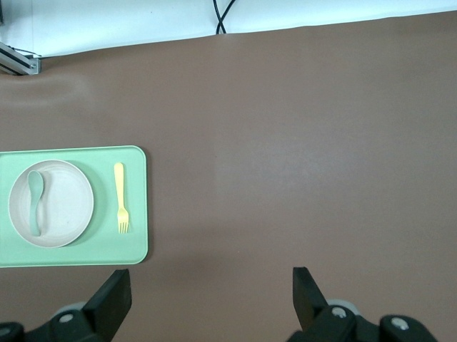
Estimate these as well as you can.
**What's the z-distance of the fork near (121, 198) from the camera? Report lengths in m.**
~0.624 m.

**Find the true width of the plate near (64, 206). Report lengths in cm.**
~19.2 cm.

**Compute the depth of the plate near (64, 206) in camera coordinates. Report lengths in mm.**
~630 mm.

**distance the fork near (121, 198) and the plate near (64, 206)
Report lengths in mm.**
~137 mm.

